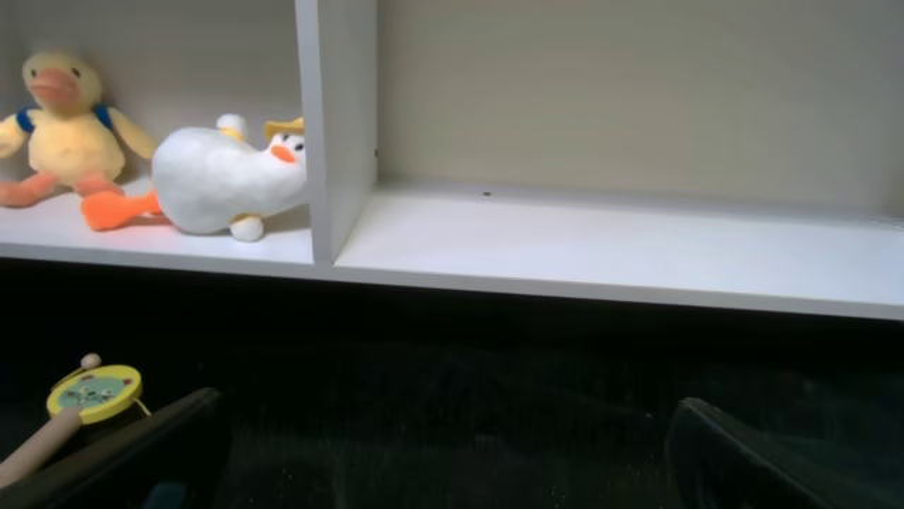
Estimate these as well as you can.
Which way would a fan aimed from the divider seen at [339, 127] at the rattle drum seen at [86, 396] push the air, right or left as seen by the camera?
Left
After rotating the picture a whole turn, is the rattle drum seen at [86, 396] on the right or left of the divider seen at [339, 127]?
Left
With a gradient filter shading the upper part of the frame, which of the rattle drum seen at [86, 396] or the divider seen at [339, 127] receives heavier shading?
The divider
